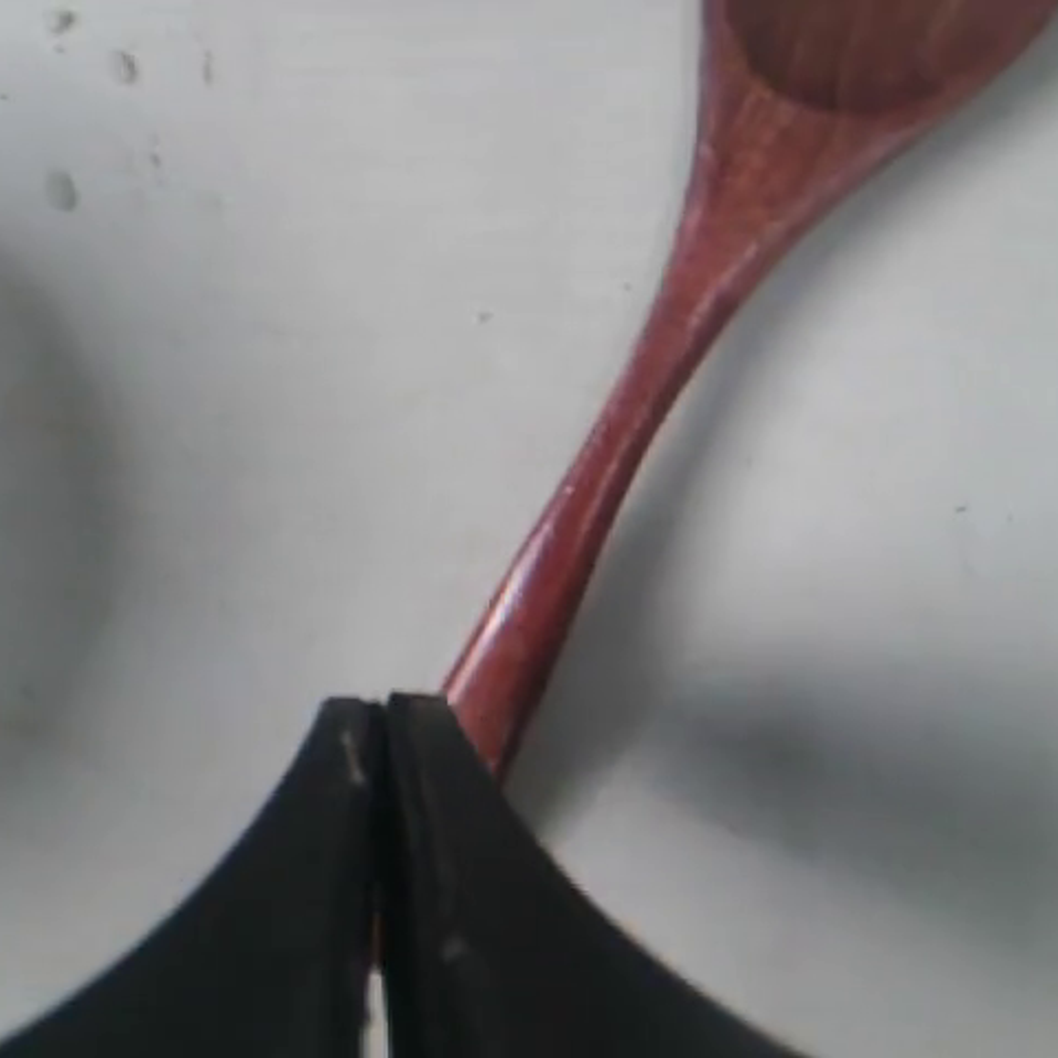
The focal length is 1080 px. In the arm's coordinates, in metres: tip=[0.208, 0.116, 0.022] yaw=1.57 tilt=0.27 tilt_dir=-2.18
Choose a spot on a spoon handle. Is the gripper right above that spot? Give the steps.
Spoon handle: pixel (616, 452)
Going straight down, the gripper lands at: (440, 659)
Gap right in the image ≈ 0.023 m
Gap up in the image ≈ 0.032 m
Image right, in the arm's axes = (cos(yaw), sin(yaw)) = (cos(1.57), sin(1.57)) = (0.001, 1.000)
Image up, in the arm's axes = (-sin(yaw), cos(yaw)) = (-1.000, 0.001)
Move = gap right * image right + gap up * image up = 0.023 * (0.001, 1.000) + 0.032 * (-1.000, 0.001) = (-0.032, 0.023) m
New position = tip + move = (0.208, 0.116) + (-0.032, 0.023) = (0.176, 0.139) m
Length of the move = sqrt((-0.032)^2 + 0.023^2) = 0.039 m
Lined up (within 0.02 m)? 0.039 >= 0.02, so no
